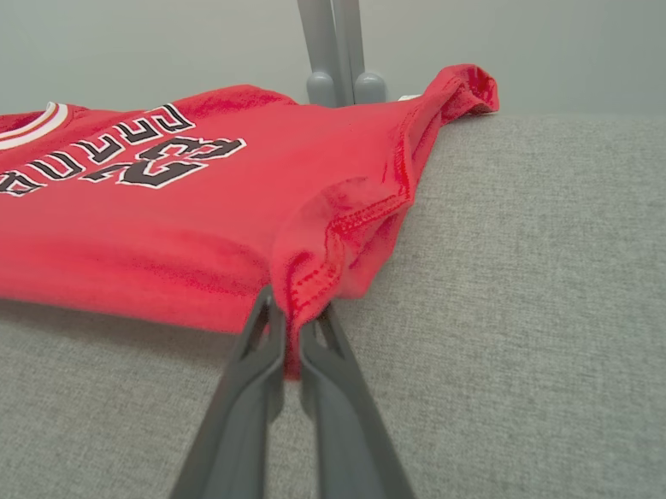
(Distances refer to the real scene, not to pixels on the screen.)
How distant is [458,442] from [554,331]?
0.208 ft

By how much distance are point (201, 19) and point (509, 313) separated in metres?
0.542

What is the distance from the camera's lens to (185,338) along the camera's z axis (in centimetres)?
18.9

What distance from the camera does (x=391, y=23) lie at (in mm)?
506

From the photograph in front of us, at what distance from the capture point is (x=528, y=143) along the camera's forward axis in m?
0.274

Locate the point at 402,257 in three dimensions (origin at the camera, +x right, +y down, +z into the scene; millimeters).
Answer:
(34, 4, 214)

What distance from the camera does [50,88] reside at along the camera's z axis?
67.4 cm

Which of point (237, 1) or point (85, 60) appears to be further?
point (85, 60)

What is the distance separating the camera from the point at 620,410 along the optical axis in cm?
16.1

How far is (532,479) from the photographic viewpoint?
14.8cm

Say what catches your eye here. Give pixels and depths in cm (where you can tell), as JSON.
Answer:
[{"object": "cushion", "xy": [584, 296], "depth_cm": 19.3}, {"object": "jersey", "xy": [140, 221]}]

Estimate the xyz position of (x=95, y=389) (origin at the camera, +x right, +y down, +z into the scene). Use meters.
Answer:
(-0.107, 0.064, 0.176)

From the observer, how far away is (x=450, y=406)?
0.540 feet

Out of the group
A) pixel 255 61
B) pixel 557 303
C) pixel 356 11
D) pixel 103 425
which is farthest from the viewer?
pixel 255 61

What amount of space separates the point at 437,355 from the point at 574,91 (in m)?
0.478

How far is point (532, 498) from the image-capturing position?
0.472 feet

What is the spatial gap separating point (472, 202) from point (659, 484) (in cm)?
14.1

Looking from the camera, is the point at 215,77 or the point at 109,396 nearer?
the point at 109,396
